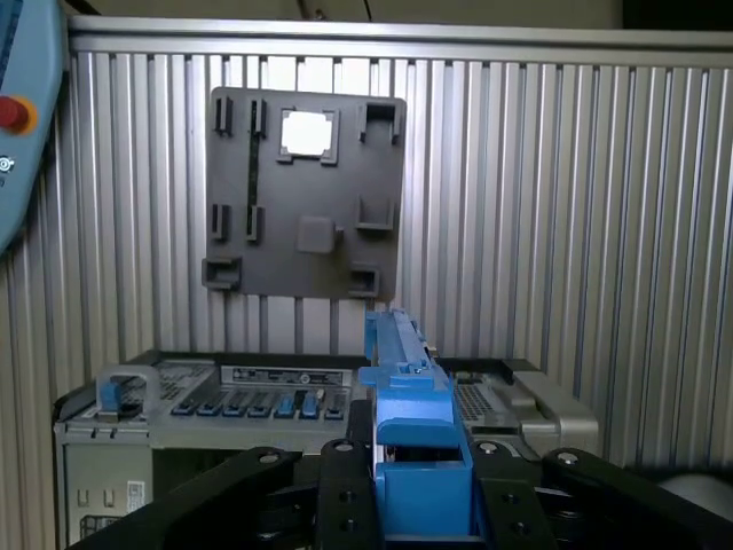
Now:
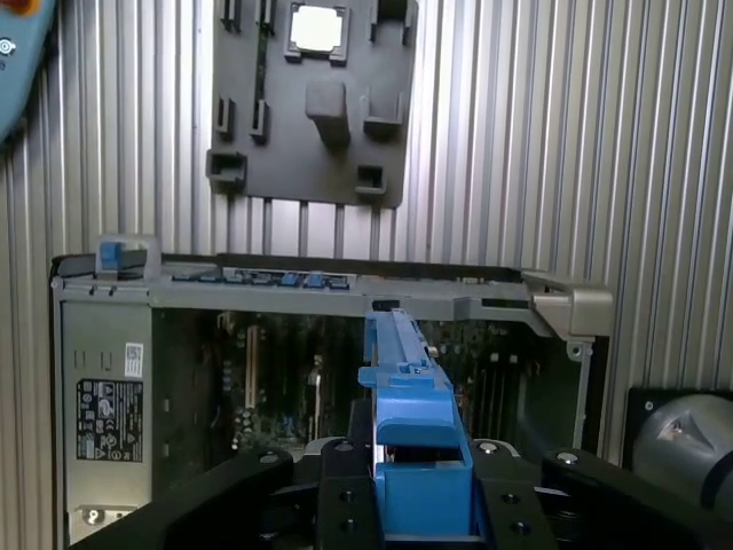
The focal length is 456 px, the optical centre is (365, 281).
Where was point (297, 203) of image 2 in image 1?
[292, 299]
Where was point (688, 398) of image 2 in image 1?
[681, 476]
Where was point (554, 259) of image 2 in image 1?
[546, 347]
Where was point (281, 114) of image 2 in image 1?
[274, 215]
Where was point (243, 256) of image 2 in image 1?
[240, 354]
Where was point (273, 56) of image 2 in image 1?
[265, 158]
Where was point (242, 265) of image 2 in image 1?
[240, 363]
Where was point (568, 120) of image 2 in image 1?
[557, 212]
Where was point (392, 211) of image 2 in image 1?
[385, 304]
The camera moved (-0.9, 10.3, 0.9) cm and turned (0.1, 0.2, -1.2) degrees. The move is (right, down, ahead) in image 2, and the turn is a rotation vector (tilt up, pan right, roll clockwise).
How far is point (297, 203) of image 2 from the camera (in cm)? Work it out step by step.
Same point in image 1: (292, 299)
Lens distortion: small
With the camera's turn undone = (292, 299) rotated by (-0.1, -0.2, 1.2) degrees = (290, 298)
Shift in y = 298 - 203 = 95 px
Pixels from centre = 298 - 281 = 17 px
Depth = (focal length · move down - pixels from centre · move ahead) / shift = (456 · 10.3 - 17 · 0.9) / 95 = (4696.8 - 15.3) / 95 = 4681.5 / 95 = 49.3 cm
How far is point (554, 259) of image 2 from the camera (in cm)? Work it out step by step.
Same point in image 1: (546, 347)
Lens distortion: small
With the camera's turn undone = (546, 347) rotated by (-0.1, -0.2, 1.2) degrees = (543, 351)
Shift in y = 351 - 259 = 92 px
Pixels from centre = 351 - 281 = 70 px
Depth = (focal length · move down - pixels from centre · move ahead) / shift = (456 · 10.3 - 70 · 0.9) / 92 = (4696.8 - 63) / 92 = 4633.8 / 92 = 50.4 cm
